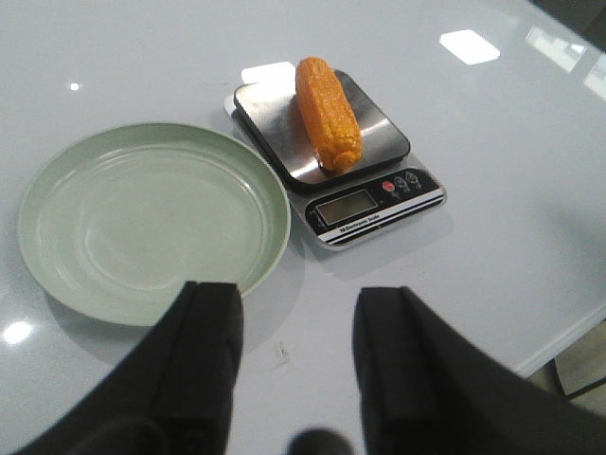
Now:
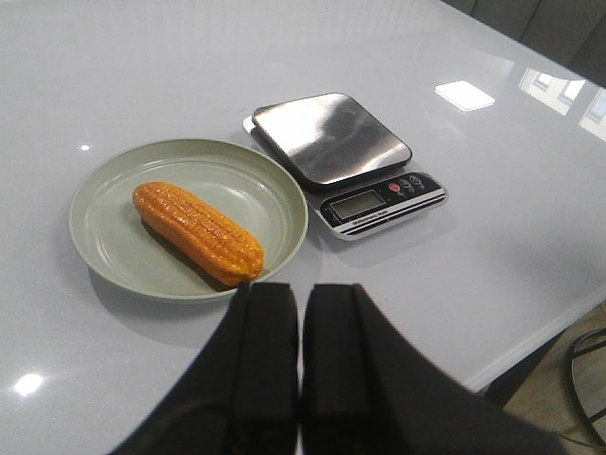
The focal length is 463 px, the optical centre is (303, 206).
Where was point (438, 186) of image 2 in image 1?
[437, 185]
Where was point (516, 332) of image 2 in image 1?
[509, 357]
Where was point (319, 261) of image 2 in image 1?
[301, 273]
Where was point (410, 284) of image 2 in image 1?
hidden
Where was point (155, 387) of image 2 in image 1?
hidden
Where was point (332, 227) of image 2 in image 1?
[317, 234]
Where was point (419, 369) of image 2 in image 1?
on the gripper
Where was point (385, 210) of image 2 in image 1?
[377, 215]
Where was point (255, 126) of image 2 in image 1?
[236, 108]
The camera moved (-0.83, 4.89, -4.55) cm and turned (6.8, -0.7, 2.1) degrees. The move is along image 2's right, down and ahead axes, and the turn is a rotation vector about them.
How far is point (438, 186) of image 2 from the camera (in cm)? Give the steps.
Same point in image 1: (437, 185)
Lens distortion: small
Without the rotation = (437, 185) rotated by (-6.8, 0.7, -2.1) degrees = (443, 235)
Disparity in y = 235 - 186 = 49 px
Pixels from centre = 235 - 206 = 29 px
Depth = (focal length * move down - pixels from centre * move ahead) / disparity = (463 * 4.89 - 29 * (-4.55)) / 49 = (2264.07 - (-131.95)) / 49 = 2396.02 / 49 = 48.9 cm
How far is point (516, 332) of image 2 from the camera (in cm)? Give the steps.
Same point in image 1: (509, 357)
Lens distortion: small
Without the rotation = (509, 357) rotated by (-6.8, 0.7, -2.1) degrees = (532, 413)
Disparity in y = 413 - 332 = 81 px
Pixels from centre = 413 - 206 = 207 px
Depth = (focal length * move down - pixels from centre * move ahead) / disparity = (463 * 4.89 - 207 * (-4.55)) / 81 = (2264.07 - (-941.85)) / 81 = 3205.92 / 81 = 39.6 cm
